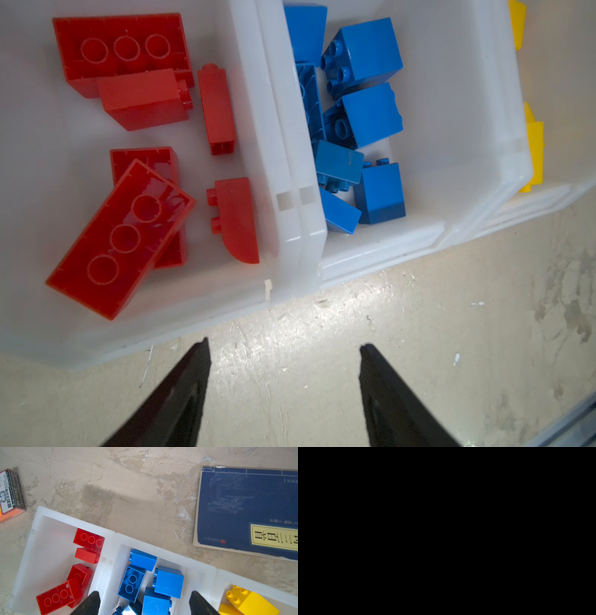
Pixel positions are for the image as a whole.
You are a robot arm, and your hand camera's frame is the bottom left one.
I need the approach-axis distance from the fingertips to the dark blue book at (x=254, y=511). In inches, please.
4.4
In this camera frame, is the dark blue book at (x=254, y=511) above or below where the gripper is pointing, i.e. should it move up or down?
up
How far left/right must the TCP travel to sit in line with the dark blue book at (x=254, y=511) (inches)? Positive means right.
6.8
